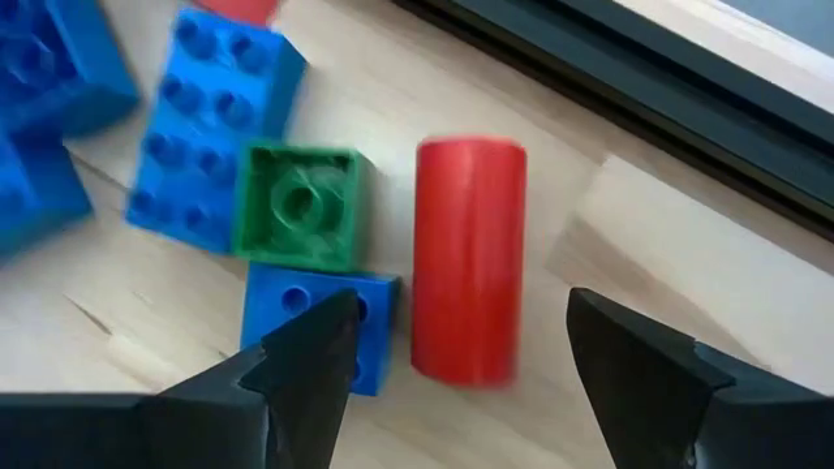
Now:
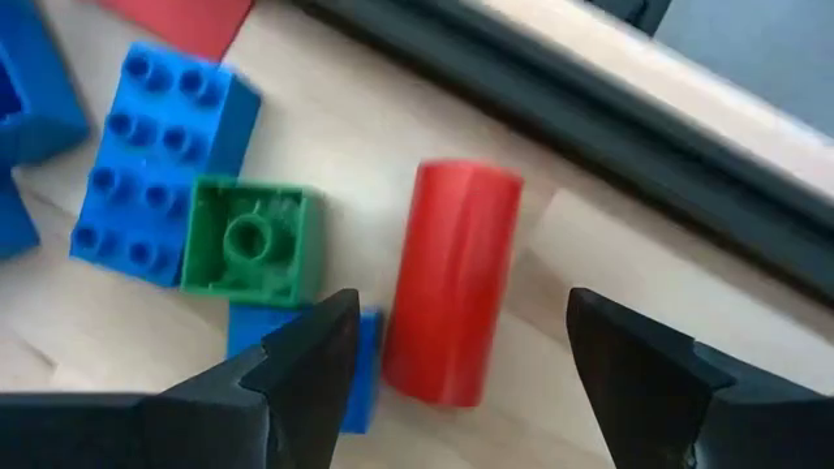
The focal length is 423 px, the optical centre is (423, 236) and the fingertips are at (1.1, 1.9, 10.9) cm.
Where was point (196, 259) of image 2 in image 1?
[248, 225]
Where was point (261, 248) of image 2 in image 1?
[310, 212]
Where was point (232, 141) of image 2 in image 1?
[280, 105]
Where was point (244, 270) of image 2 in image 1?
[295, 235]
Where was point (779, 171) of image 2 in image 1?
out of view
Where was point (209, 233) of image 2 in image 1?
[256, 198]
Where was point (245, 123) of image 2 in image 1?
[290, 85]
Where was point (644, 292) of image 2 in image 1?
[701, 260]
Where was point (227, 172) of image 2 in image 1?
[277, 137]
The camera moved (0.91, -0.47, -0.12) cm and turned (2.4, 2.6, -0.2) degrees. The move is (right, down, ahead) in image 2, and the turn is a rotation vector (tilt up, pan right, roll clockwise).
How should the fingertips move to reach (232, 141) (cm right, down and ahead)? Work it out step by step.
Match in image 1: (280, 105)
Lens distortion: small
Corrected for the turn = (280, 105) rotated by (-2.4, -2.6, 0.2) degrees = (261, 122)
Shift in x = 261 - 232 = 29 px
Pixels from centre = 261 - 423 = -162 px
Depth = (focal length × move right - pixels from centre × move ahead) / shift = (423 × 0.91 - (-162) × (-0.12)) / 29 = (384.93 - 19.44) / 29 = 365.49 / 29 = 12.6 cm
Right of the camera = (x - centre x) × depth / focal length = (232 - 423) × 12.6 / 423 = -5.7 cm
Down from the camera = (y - centre y) × depth / focal length = (141 - 236) × 12.6 / 423 = -2.8 cm
From the fingertips = (right, down, depth) - fingertips = (-5.7, -2.8, 12.6) - (1.1, 1.9, 10.9) = (-6.8, -4.7, 1.7) cm
Between the fingers? no
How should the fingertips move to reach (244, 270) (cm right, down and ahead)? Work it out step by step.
Match in image 1: (295, 235)
Lens distortion: small
Corrected for the turn = (295, 235) rotated by (-2.4, -2.6, 0.2) degrees = (274, 252)
Shift in x = 274 - 244 = 30 px
Pixels from centre = 274 - 423 = -149 px
Depth = (focal length × move right - pixels from centre × move ahead) / shift = (423 × 0.91 - (-149) × (-0.12)) / 30 = (384.93 - 17.88) / 30 = 367.05 / 30 = 12.2 cm
Right of the camera = (x - centre x) × depth / focal length = (244 - 423) × 12.2 / 423 = -5.2 cm
Down from the camera = (y - centre y) × depth / focal length = (270 - 236) × 12.2 / 423 = 1.0 cm
From the fingertips = (right, down, depth) - fingertips = (-5.2, 1.0, 12.2) - (1.1, 1.9, 10.9) = (-6.3, -0.9, 1.3) cm
Between the fingers? no
